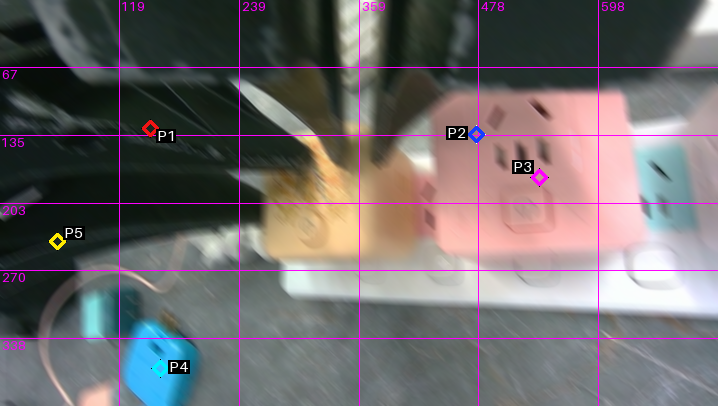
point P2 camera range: 12.6 centimetres
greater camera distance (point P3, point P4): Point P4
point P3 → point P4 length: 30.6 centimetres
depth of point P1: 11.6 centimetres
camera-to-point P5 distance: 12.8 centimetres
